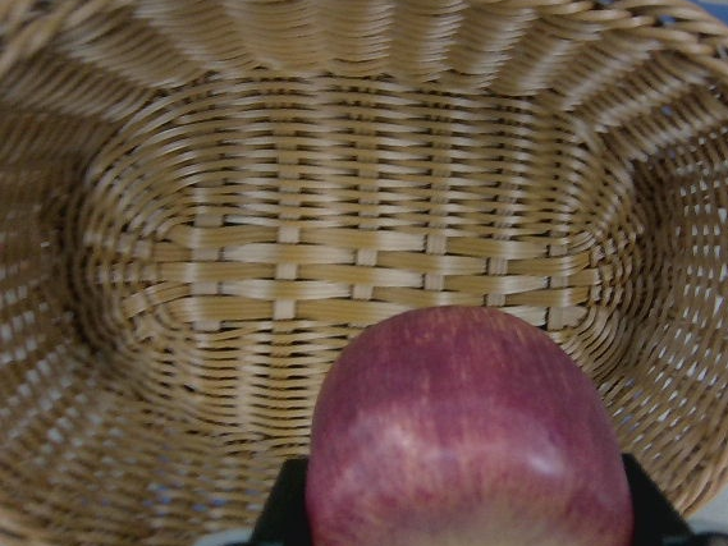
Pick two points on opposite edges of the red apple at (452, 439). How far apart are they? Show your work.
Physical size ≈ 6.6 cm
Opposite edges: (312, 439), (616, 439)
Size in the image = 616 - 312 = 304 px
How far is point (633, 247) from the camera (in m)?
0.295
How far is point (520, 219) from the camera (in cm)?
27.7
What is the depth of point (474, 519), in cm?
11.1
